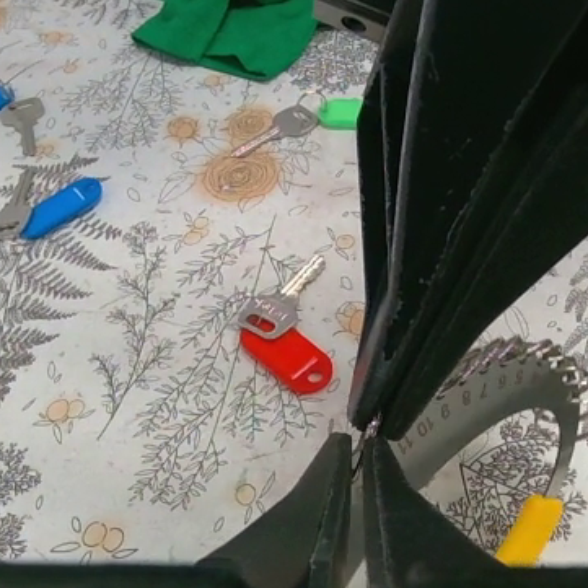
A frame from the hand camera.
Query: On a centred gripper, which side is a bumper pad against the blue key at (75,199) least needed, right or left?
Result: right
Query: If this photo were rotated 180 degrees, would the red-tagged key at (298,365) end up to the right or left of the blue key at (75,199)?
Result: left
